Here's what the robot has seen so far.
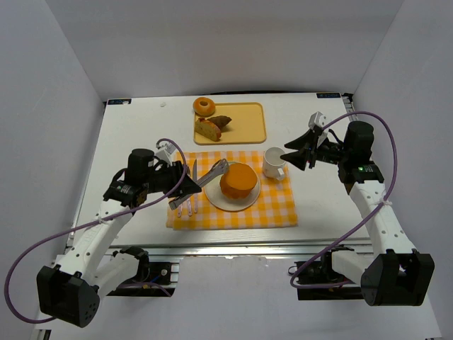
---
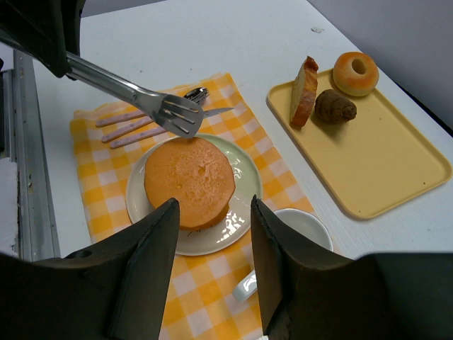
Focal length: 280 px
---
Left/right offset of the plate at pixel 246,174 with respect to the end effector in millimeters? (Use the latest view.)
36 mm right
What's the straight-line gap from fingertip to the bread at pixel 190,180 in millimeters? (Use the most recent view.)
around 193 mm
